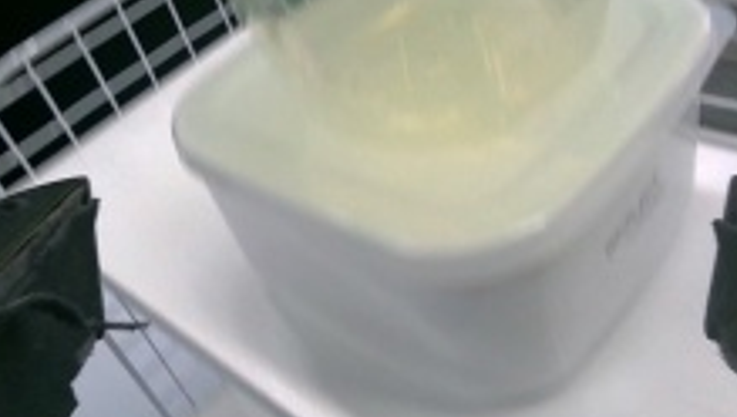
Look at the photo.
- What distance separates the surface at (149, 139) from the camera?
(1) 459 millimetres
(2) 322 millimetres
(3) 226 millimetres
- 2
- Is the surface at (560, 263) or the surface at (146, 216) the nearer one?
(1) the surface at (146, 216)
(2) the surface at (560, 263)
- 2
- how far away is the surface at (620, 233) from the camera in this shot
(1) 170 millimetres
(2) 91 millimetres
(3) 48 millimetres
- 1
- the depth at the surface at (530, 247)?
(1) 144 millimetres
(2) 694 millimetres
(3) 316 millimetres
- 1
